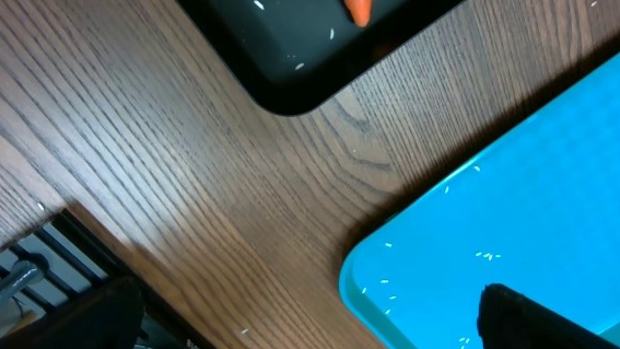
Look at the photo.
Compute the depth of the spot at pixel <109, 58> in camera coordinates. Measure in meters. Answer in a sentence.
The depth is 0.205m.

how far away is the spot at pixel <331, 102> from the camera in this shot
Measure in meters. Tell me briefly.
Close to 0.233m.

Estimate the true distance between the spot at pixel <331, 102> and the spot at pixel <109, 58>. Measure in meters. Tell me briefly.
Close to 0.135m.

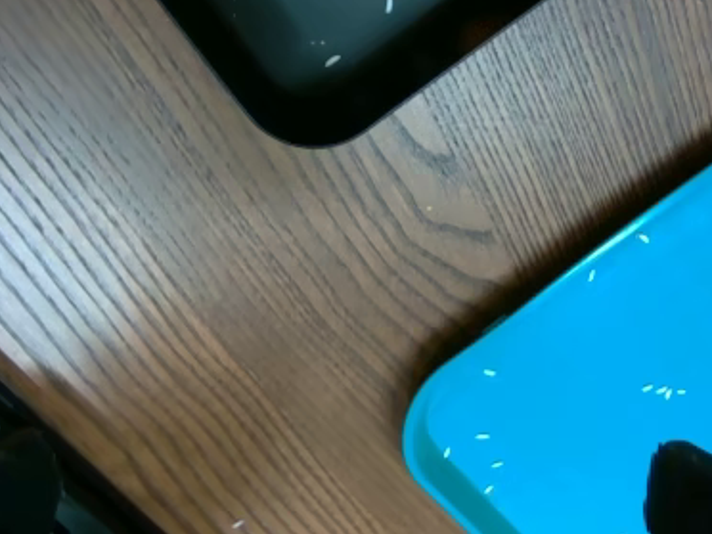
Compute the depth of the spot at pixel <148, 184> in camera coordinates. Measure in meters. Answer in a sentence.
The depth is 0.229m.

how far away is the spot at pixel <165, 343> from the camera in this shot
Measure in meters. Tell me briefly.
Close to 0.259m.

Estimate the true distance between the spot at pixel <376, 138> and the spot at pixel <362, 376>. Measure in meters. Tell me briefly.
Close to 0.107m.

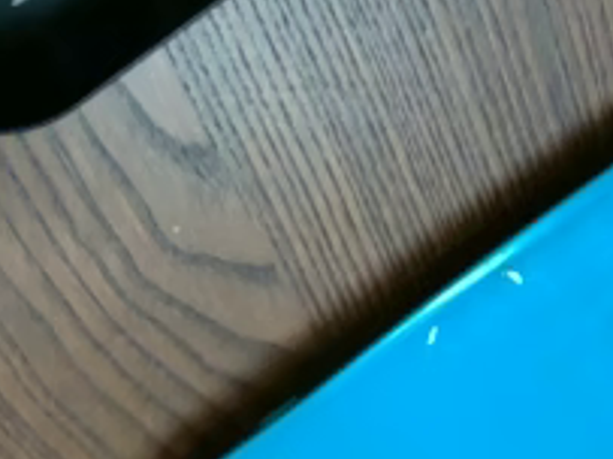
Compute the depth of the spot at pixel <611, 406> in camera coordinates. Measure in meters. Answer in a sentence.
The depth is 0.317m.

how far away is the spot at pixel <554, 375> from the camera in this shot
Measure in meters. Tell me briefly.
Close to 0.305m.

Estimate the true distance between the spot at pixel <554, 375> and the spot at pixel <324, 16>. Measure in meters. Tell me briefly.
Close to 0.128m.

